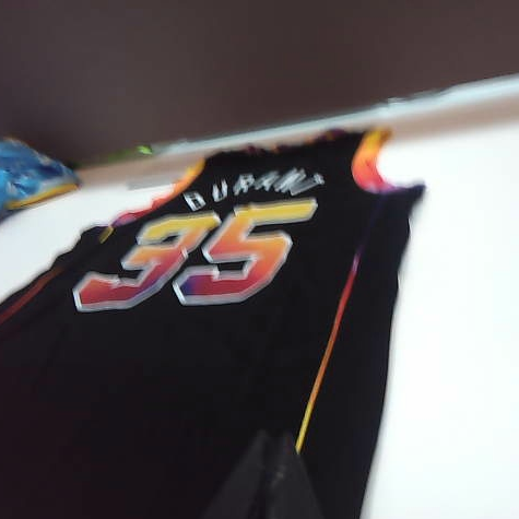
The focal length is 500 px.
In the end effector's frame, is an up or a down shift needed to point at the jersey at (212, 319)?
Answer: Shift down.
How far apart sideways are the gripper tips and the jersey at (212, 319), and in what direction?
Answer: About 0.086 m to the left, I think.
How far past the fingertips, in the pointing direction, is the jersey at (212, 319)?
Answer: Approximately 0.250 m.
